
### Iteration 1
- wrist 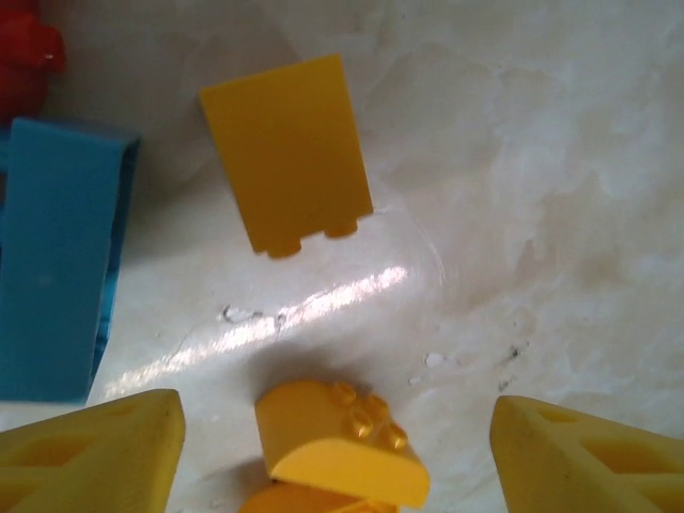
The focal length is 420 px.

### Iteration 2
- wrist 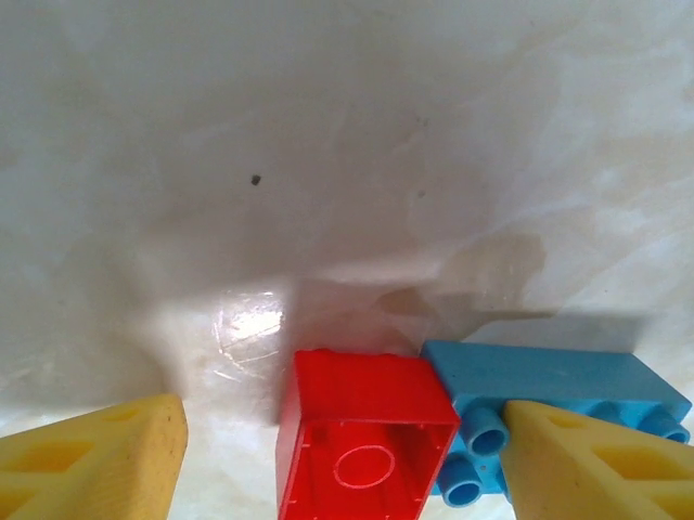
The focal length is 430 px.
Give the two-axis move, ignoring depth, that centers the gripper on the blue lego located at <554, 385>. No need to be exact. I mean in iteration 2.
Approximately 2 in to the right and 0 in up.
